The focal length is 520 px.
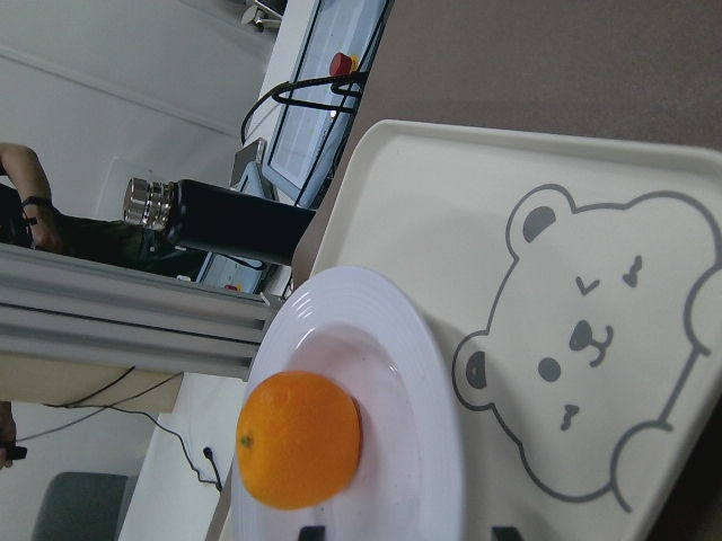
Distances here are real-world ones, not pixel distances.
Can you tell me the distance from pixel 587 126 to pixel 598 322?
83 mm

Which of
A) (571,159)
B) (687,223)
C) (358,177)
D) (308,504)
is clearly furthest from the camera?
(358,177)

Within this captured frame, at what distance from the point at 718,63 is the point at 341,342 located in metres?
0.203

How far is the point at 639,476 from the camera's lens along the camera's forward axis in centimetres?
16.5

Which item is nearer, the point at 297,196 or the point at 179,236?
the point at 179,236

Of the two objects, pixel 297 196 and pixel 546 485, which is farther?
pixel 297 196

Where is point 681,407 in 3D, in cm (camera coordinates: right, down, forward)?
(9.8, 4.3, 15.9)

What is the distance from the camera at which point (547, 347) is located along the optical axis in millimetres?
205

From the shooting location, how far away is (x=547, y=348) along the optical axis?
205 millimetres

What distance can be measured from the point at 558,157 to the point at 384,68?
0.196 m

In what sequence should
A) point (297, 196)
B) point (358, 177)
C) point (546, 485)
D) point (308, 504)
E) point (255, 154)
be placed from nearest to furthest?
1. point (546, 485)
2. point (308, 504)
3. point (358, 177)
4. point (297, 196)
5. point (255, 154)

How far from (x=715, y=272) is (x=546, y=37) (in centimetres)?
14.1

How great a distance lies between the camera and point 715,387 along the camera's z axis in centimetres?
15.0

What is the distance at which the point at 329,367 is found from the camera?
29.5cm

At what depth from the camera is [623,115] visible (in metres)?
0.201

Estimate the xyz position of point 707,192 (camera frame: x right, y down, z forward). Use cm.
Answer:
(11.1, -2.5, 16.6)

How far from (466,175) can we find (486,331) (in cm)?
8.5

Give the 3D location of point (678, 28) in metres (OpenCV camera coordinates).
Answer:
(0.116, -0.088, 0.189)

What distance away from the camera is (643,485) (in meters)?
0.163

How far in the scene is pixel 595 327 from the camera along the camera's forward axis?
0.190 m

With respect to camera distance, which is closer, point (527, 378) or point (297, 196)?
point (527, 378)

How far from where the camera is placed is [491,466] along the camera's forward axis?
0.216 m

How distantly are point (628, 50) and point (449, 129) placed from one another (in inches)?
3.67
